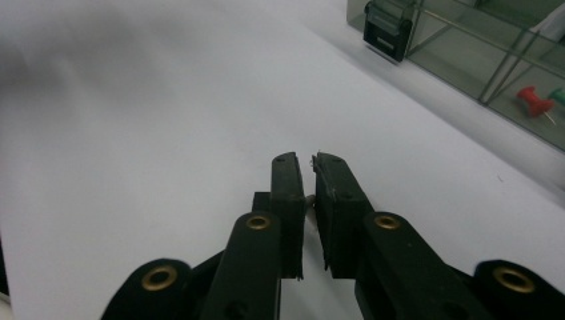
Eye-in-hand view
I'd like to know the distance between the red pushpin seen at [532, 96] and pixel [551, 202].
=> around 0.043 meters
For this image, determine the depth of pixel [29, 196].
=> around 0.141 meters
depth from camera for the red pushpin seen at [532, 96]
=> around 0.119 meters
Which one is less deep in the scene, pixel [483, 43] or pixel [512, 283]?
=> pixel [512, 283]
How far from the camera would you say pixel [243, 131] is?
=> around 0.151 meters
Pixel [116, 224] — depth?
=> around 0.117 meters
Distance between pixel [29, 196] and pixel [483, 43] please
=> around 0.219 meters
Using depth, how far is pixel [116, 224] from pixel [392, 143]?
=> around 0.126 meters
